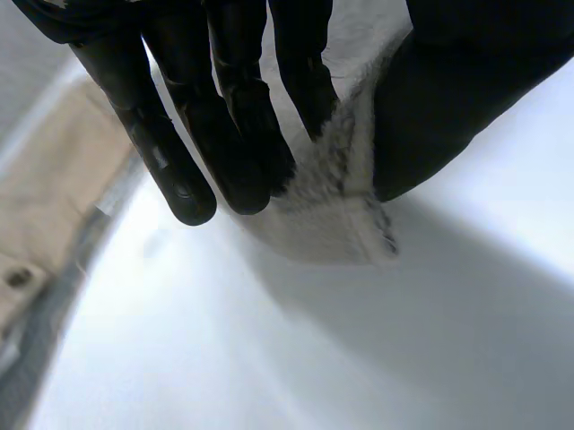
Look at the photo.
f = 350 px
**Question:** distance from camera to the white table at pixel [268, 357]? Tell me briefly.
**Answer:** Maybe 20.0 cm.

**Question:** What's the extra depth of point [11, 313] beyond point [277, 371]? Tell me briefly.
**Answer:** 10.2 cm.

**Question:** Estimate how far from the lens point [419, 347] is. Tell me briefly.
**Answer:** It's about 16.3 cm away.

**Question:** When you look at this picture and think about how far things are from the camera, which would you say is nearer, point [479, 322] or point [230, 278]? Tell me briefly.
**Answer:** Pretty sure it's point [479, 322].

